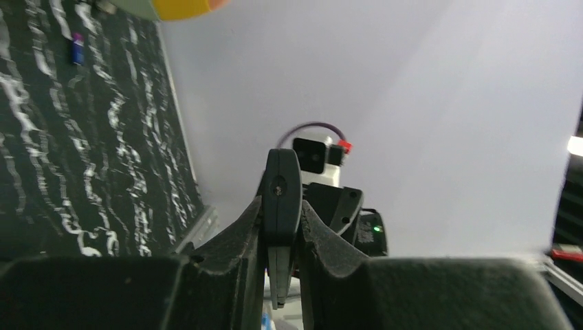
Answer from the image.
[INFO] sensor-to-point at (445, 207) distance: 81.2 cm.
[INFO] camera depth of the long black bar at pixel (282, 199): 10.3 cm.
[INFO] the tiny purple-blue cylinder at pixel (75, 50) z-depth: 39.5 cm.
